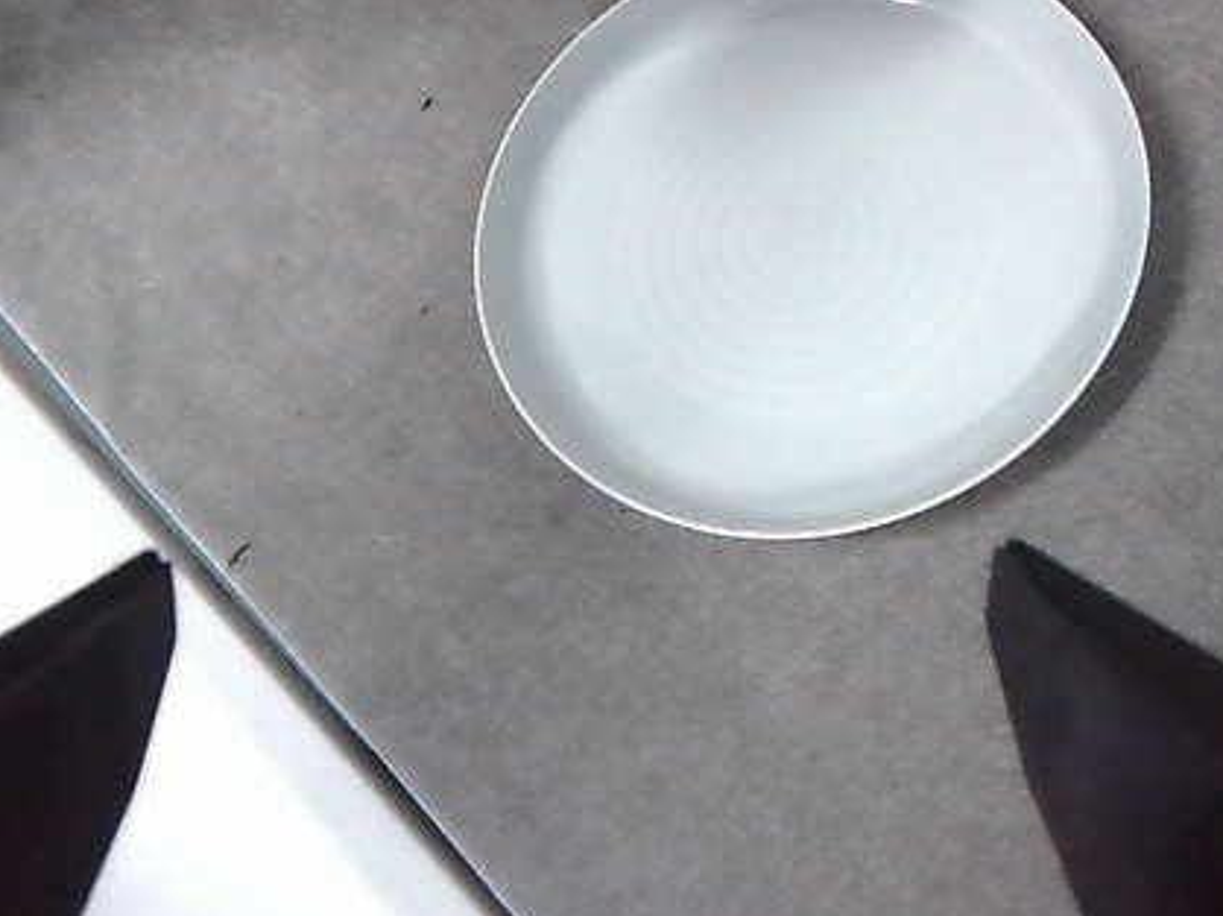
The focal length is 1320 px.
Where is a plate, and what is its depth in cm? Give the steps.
Position in the image: (814, 232)
Opposite edges: (484, 344), (1139, 125)
Apparent span = √((1139 − 484)² + (344 − 125)²) = 691 px
Actual span ≈ 18.6 cm
Distance = focal length × actual span / apparent span = 1320 × 18.6 / 691 = 35.5 cm
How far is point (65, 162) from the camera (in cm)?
49.1
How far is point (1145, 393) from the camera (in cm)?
32.9
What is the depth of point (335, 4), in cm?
47.9
